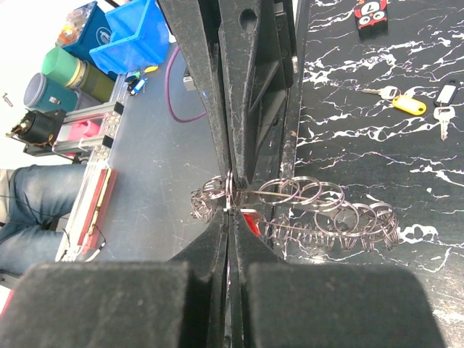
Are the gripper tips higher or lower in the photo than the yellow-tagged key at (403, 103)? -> Lower.
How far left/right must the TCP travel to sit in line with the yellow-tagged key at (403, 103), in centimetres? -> 26.9 right
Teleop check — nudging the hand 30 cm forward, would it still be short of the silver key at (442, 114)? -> No.
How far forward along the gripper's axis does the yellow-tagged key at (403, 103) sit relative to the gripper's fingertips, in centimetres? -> 29.3
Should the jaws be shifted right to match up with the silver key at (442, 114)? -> Yes.
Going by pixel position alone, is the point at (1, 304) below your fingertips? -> Yes.
